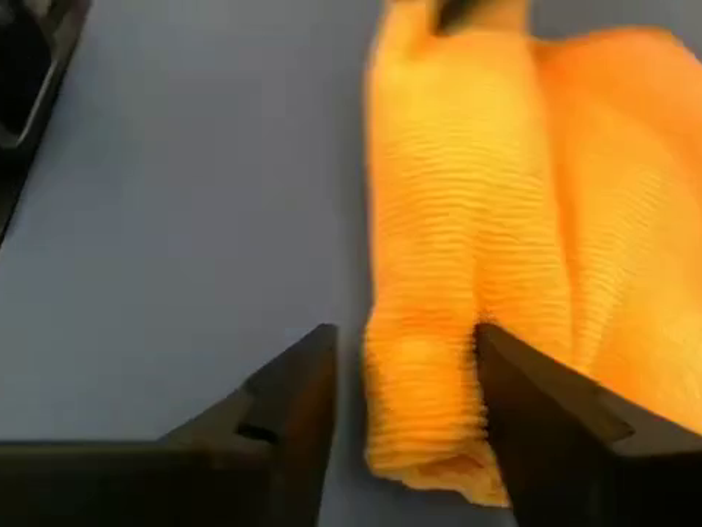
Please report how much more distance separates the camera from the surface at column 503, row 283 than from the surface at column 590, row 406.

34 millimetres

Please report how much more distance separates the camera from the surface at column 363, row 215 than from the surface at column 326, row 376.

21 millimetres

Please report how much more distance separates the camera from the surface at column 500, row 85 than from the surface at column 62, row 328.

28 millimetres

So how far is the surface at column 326, row 376 from the surface at column 62, row 328?

50 millimetres

Report the depth value at the surface at column 176, row 300.

92 millimetres

